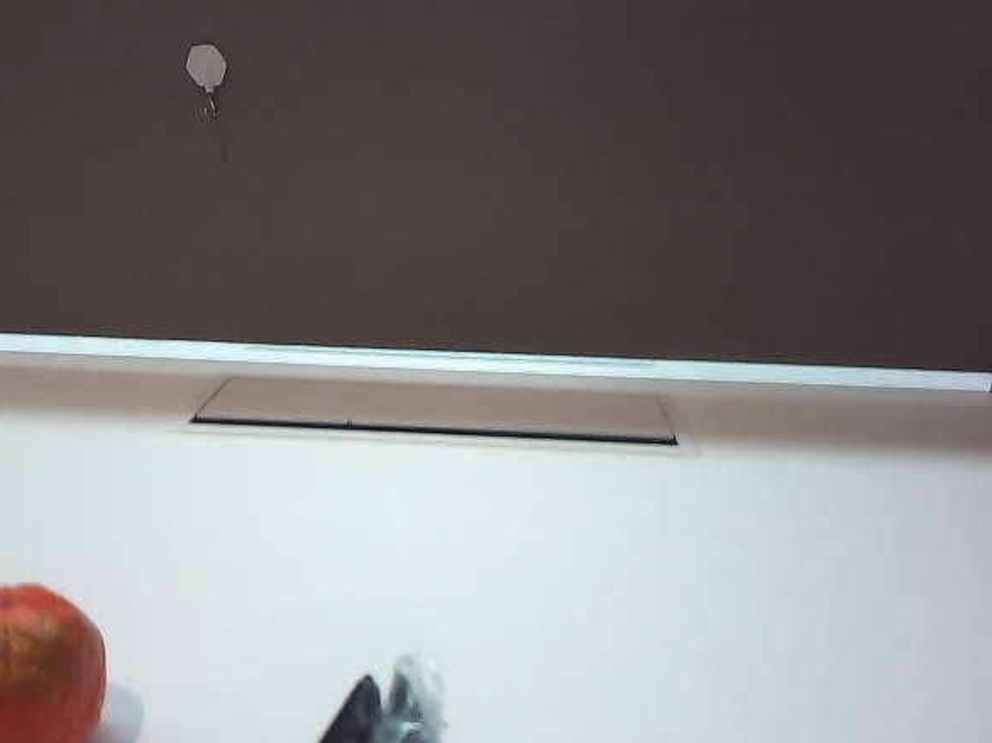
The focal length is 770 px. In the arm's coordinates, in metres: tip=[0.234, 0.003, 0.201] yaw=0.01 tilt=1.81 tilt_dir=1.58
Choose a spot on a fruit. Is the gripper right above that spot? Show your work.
Fruit: at (7, 659)
Spot straight below the gripper: below the image
Gap right in the image: about -0.147 m
Gap up in the image: about 0.141 m
Image right, in the arm's axes = (cos(yaw), sin(yaw)) = (cos(0.01), sin(0.01)) = (1.000, 0.010)
Image up, in the arm's axes = (-sin(yaw), cos(yaw)) = (-0.010, 1.000)
Move = gap right * image right + gap up * image up = -0.147 * (1.000, 0.010) + 0.141 * (-0.010, 1.000) = (-0.148, 0.140) m
New position = tip + move = (0.234, 0.003) + (-0.148, 0.140) = (0.086, 0.143) m
Length of the move = sqrt((-0.148)^2 + 0.140^2) = 0.204 m
Lined up (within 0.02 m)? 0.204 >= 0.02, so no
